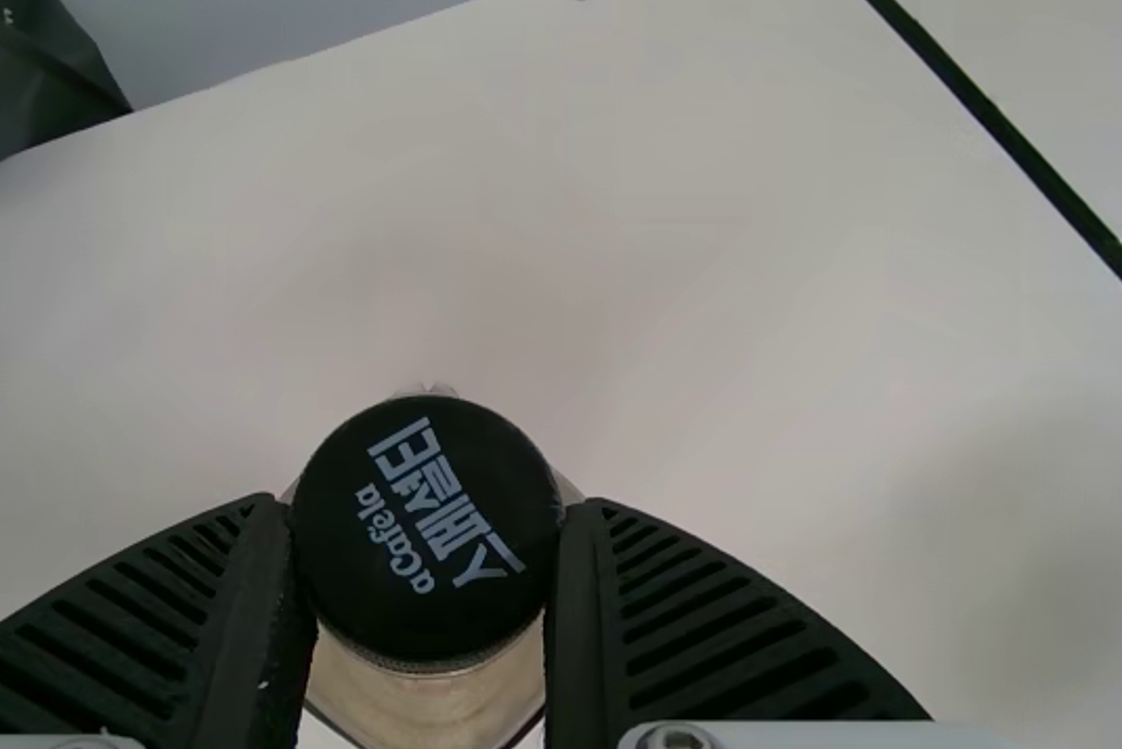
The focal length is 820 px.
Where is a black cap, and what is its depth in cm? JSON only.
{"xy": [426, 502], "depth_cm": 11.9}
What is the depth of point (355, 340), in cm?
36.9
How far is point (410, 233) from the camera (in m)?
0.392
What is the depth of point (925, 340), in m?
0.404
